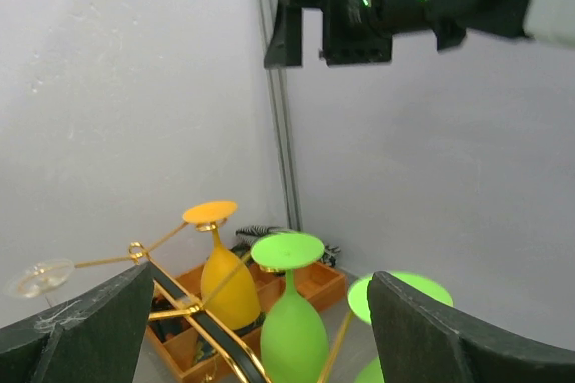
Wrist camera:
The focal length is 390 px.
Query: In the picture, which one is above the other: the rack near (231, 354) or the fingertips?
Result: The fingertips appear above the rack near (231, 354) in the picture.
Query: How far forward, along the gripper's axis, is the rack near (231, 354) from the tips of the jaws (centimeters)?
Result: 3.4 cm along the approach axis.
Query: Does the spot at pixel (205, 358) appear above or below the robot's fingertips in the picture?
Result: The spot at pixel (205, 358) appears below the robot's fingertips in the picture.
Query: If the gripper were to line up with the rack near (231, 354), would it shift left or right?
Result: From what I can see, left.
